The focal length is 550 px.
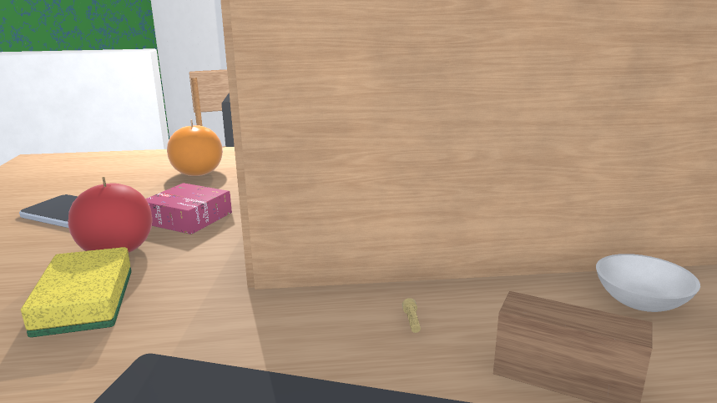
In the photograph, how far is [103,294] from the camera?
451 mm

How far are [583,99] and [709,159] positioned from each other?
143mm

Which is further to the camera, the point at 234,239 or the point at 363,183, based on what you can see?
the point at 234,239

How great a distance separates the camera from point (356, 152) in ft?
1.56

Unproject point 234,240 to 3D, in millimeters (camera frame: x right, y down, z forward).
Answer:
(-140, 44, 615)

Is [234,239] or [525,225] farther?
[234,239]

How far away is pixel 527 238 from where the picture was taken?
0.52 metres

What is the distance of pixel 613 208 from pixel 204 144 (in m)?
0.55

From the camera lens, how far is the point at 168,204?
2.105ft

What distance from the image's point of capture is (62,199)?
72.2 centimetres

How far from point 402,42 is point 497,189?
0.16 metres

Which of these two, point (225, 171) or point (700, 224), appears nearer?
point (700, 224)

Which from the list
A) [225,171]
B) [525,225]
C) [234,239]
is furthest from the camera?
[225,171]

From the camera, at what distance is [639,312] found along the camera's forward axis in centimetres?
47.0

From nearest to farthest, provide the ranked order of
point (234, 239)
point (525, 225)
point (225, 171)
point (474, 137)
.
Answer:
point (474, 137)
point (525, 225)
point (234, 239)
point (225, 171)

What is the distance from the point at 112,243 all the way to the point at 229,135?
4.972 ft

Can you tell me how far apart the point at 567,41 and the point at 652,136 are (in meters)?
0.12

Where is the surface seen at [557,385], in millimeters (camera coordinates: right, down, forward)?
(136, 126, 375)

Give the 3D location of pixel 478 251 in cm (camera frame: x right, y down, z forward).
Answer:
(11.4, 4.8, 52.1)

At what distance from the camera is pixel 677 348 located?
0.42 metres

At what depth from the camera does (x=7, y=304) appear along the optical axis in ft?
1.61

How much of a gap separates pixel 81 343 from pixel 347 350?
21.3cm

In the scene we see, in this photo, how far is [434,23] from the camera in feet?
1.45
